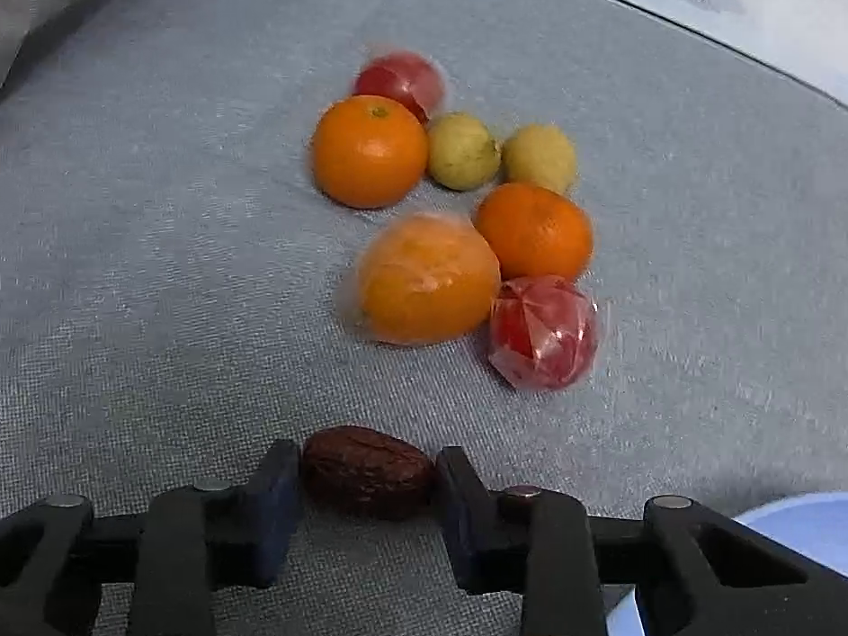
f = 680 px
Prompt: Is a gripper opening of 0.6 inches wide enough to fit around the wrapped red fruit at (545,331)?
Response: no

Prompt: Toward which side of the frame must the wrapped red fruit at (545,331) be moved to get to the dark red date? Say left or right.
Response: left

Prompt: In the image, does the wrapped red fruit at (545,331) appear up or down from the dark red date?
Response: up

